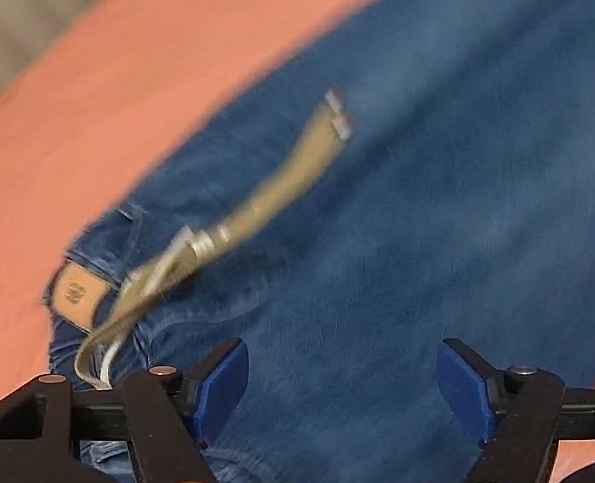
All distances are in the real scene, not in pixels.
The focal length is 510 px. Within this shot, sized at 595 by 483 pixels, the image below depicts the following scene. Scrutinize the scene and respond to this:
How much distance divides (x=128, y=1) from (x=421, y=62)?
66.9 centimetres

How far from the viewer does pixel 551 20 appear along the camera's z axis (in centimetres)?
38.1

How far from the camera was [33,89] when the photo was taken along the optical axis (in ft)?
2.717

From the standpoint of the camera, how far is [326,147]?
0.393 meters

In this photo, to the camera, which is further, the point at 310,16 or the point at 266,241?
the point at 310,16

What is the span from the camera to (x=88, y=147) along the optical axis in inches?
22.60

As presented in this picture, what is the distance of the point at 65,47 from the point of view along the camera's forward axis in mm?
865

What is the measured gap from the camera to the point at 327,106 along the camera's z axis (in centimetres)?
43.1

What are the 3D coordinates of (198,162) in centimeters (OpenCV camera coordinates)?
(-9.2, -7.3, 46.1)

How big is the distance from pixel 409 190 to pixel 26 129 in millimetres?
652

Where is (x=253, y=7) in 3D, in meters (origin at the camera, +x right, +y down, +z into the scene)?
(-0.060, -0.296, 0.598)

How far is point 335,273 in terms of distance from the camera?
1.057 feet

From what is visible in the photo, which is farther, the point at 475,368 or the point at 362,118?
the point at 362,118

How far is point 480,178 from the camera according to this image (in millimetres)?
330

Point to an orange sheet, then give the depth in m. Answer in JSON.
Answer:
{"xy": [149, 58], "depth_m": 0.646}

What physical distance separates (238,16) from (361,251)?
0.417m

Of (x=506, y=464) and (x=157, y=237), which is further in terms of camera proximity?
(x=157, y=237)

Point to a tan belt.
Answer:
[257,207]

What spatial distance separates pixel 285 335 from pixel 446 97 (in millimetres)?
226
